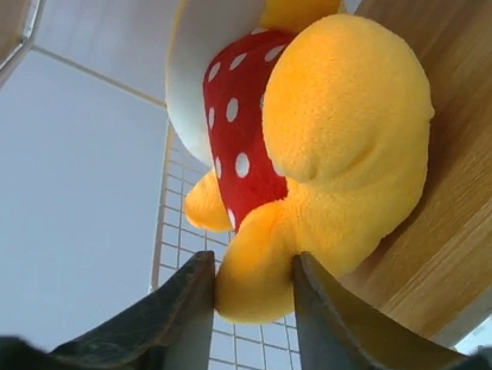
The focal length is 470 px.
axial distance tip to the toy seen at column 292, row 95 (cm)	1.9
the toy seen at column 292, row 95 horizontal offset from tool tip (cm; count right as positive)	+1.1
